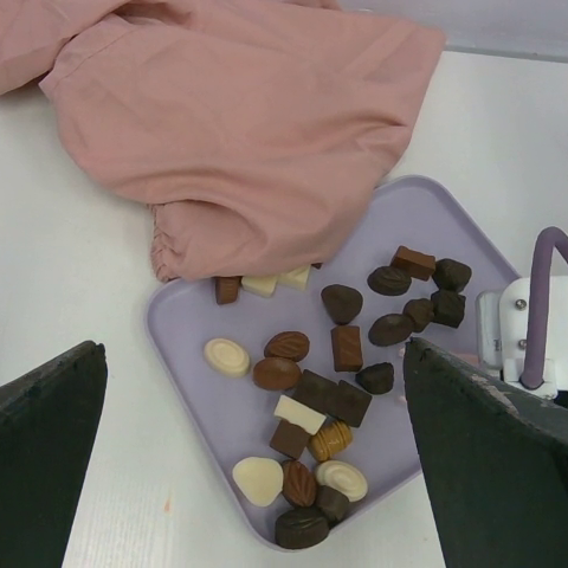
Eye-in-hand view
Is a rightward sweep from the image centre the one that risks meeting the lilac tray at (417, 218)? yes
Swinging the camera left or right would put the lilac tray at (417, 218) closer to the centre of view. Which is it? right
